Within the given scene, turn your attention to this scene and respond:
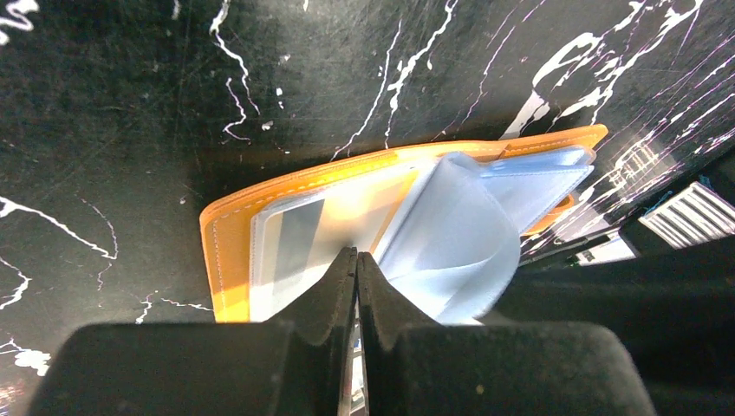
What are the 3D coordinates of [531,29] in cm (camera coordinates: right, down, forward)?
(4.4, -4.7, 9.5)

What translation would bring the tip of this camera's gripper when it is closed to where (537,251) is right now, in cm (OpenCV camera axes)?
(17.3, 2.1, 21.0)

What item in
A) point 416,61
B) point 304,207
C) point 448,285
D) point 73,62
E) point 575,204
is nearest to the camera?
point 73,62

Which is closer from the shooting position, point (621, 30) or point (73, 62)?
point (73, 62)

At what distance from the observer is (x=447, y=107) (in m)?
0.107

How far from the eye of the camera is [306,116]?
0.086m

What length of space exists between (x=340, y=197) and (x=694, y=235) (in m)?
0.443

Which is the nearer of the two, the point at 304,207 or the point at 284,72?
the point at 284,72

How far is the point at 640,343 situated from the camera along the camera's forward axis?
0.370 ft

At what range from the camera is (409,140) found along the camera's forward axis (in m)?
0.113

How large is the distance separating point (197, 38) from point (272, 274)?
8.4 cm

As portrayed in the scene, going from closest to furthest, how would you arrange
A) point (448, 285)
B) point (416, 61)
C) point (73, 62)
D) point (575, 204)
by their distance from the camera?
point (73, 62) < point (416, 61) < point (448, 285) < point (575, 204)

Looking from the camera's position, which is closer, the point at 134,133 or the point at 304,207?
the point at 134,133

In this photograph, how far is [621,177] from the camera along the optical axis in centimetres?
26.5

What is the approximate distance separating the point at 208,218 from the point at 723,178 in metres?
0.495

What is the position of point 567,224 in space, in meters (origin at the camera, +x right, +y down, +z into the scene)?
(0.176, 0.010, 0.317)

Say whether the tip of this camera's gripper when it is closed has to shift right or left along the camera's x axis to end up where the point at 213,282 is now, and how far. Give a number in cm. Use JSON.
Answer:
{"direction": "left", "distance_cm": 4.4}

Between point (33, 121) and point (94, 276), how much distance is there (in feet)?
0.179

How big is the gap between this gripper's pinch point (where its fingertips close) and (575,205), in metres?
0.208

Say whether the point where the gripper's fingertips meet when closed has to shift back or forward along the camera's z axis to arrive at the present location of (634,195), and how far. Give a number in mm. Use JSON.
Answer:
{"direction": "forward", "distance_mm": 195}

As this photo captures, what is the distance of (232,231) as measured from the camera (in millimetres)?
101

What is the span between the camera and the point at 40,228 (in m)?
0.079

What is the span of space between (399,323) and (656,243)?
46.9cm

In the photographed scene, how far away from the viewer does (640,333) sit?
113 mm

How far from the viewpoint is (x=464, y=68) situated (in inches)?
3.78

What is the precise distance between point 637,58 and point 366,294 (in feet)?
0.422

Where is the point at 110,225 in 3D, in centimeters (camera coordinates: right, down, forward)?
(-5.9, 0.3, 8.8)
